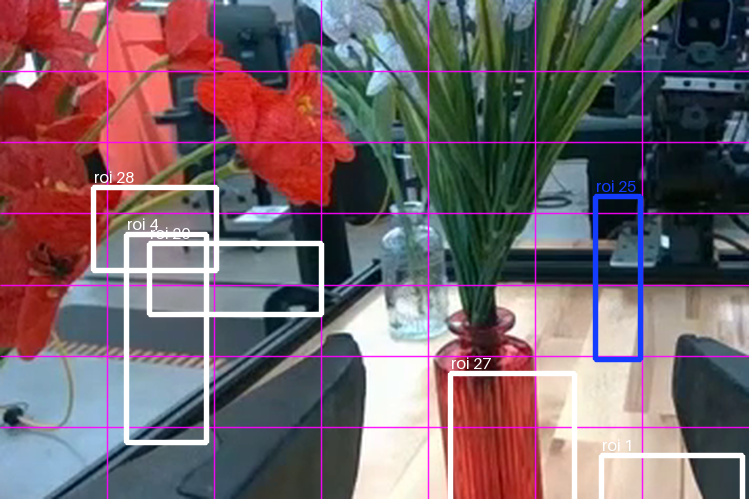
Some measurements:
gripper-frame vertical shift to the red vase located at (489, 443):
6.3 inches down
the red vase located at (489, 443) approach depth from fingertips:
7.9 inches
